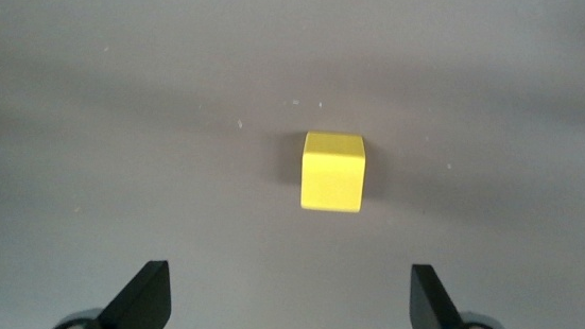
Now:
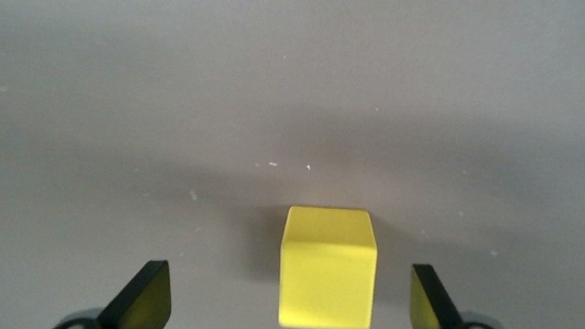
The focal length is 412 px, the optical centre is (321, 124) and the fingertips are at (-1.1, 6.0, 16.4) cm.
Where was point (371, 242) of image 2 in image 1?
[362, 153]
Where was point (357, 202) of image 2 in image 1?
[355, 129]
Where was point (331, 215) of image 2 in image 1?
[336, 138]
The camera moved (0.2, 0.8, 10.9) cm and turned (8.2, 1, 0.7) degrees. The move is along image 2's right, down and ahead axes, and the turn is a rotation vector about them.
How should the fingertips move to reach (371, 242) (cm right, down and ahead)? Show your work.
Match in image 1: (362, 153)
Lens distortion: small
With the camera's turn undone = (362, 153) rotated by (-8.2, -1, -0.7) degrees = (356, 213)
Disparity in y = 213 - 242 = -29 px
Pixels from centre = 213 - 124 = 89 px
Depth = (focal length * move down - pixels from centre * move ahead) / disparity = (412 * 0.8 - 89 * 10.9) / (-29) = (329.6 - 970.1) / (-29) = -640.5 / (-29) = 22.1 cm
Right of the camera = (x - centre x) * depth / focal length = (371 - 321) * 22.1 / 412 = 2.7 cm
Down from the camera = (y - centre y) * depth / focal length = (242 - 124) * 22.1 / 412 = 6.3 cm
From the fingertips = (right, down, depth) - fingertips = (2.7, 6.3, 22.1) - (-1.1, 6.0, 16.4) = (3.8, 0.3, 5.7) cm
Between the fingers? no
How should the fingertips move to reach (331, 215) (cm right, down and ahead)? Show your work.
Match in image 1: (336, 138)
Lens distortion: small, but the shift is too small to rely on once the turn is undone
Depth: about 24.4 cm
Right of the camera = (x - centre x) * depth / focal length = (331 - 321) * 24.4 / 412 = 0.6 cm
Down from the camera = (y - centre y) * depth / focal length = (215 - 124) * 24.4 / 412 = 5.4 cm
From the fingertips = (right, down, depth) - fingertips = (0.6, 5.4, 24.4) - (-1.1, 6.0, 16.4) = (1.7, -0.6, 8.0) cm
Between the fingers? no
